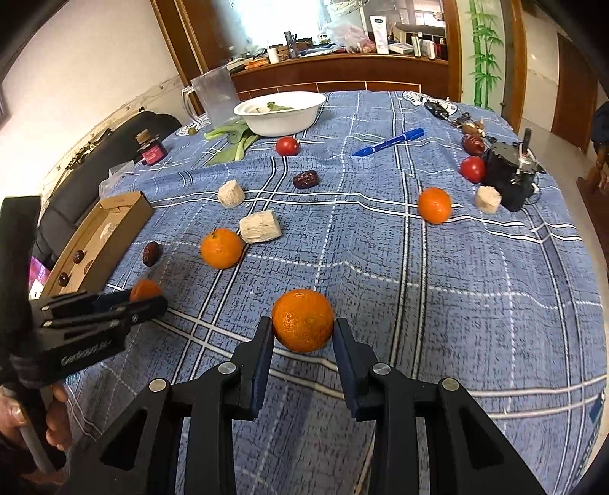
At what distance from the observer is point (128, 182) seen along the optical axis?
1.380ft

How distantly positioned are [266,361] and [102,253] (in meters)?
0.276

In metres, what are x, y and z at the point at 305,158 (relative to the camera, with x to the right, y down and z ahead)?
(0.006, -0.124, 0.259)

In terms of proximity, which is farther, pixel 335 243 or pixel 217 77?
pixel 217 77

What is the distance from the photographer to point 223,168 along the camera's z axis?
29.4 centimetres

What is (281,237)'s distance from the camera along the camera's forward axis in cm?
20.7

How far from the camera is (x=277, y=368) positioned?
0.138m

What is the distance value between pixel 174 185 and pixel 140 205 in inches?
2.99

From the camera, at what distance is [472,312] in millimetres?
127

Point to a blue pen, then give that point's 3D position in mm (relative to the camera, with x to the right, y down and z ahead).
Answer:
[388, 142], at (117, -160, 265)

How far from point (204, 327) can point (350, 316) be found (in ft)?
0.365

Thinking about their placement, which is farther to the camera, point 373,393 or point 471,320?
point 471,320

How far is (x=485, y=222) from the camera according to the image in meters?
0.164

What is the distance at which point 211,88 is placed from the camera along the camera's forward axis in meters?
0.346

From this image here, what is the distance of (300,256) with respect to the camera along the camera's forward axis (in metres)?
0.189

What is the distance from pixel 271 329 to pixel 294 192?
0.174 m

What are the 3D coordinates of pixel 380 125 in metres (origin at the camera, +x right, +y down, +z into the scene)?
(0.125, -0.215, 0.304)

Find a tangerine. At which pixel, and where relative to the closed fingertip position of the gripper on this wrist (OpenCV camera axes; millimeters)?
(435,205), offset (110, -84, 36)

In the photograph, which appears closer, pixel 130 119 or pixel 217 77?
pixel 217 77

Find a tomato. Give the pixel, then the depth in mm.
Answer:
(472, 168), 186 mm
